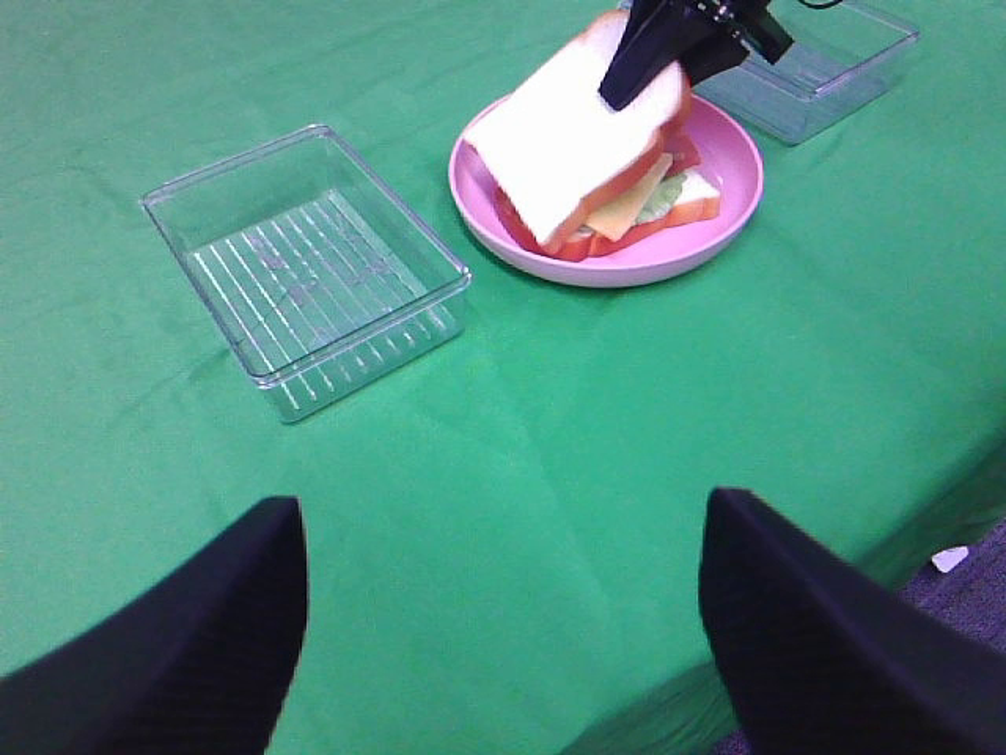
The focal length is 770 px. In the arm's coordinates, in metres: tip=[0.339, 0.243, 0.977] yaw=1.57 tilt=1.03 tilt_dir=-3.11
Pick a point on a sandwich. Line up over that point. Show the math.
Sandwich: at (591, 176)
Spot straight below the gripper: below the image
Gap right in the image ≈ 0.050 m
Gap up in the image ≈ 0.317 m
Image right, in the arm's axes = (cos(yaw), sin(yaw)) = (cos(1.57), sin(1.57)) = (0.001, 1.000)
Image up, in the arm's axes = (-sin(yaw), cos(yaw)) = (-1.000, 0.001)
Move = gap right × image right + gap up × image up = 0.050 × (0.001, 1.000) + 0.317 × (-1.000, 0.001) = (-0.317, 0.050) m
Goal = tip + move = (0.339, 0.243) + (-0.317, 0.050) = (0.022, 0.293) m
Distance to move = √((-0.317)² + 0.050²) = 0.321 m
Lined up to begin with (within 0.02 m)? 0.321 ≥ 0.02, so no
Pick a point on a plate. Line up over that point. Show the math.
Plate: at (668, 252)
Spot straight below the gripper: below the image
Gap right in the image ≈ 0.102 m
Gap up in the image ≈ 0.308 m
Image right, in the arm's axes = (cos(yaw), sin(yaw)) = (cos(1.57), sin(1.57)) = (0.001, 1.000)
Image up, in the arm's axes = (-sin(yaw), cos(yaw)) = (-1.000, 0.001)
Move = gap right × image right + gap up × image up = 0.102 × (0.001, 1.000) + 0.308 × (-1.000, 0.001) = (-0.308, 0.102) m
Goal = tip + move = (0.339, 0.243) + (-0.308, 0.102) = (0.031, 0.345) m
Distance to move = √((-0.308)² + 0.102²) = 0.324 m
Lined up to begin with (within 0.02 m)? 0.324 ≥ 0.02, so no
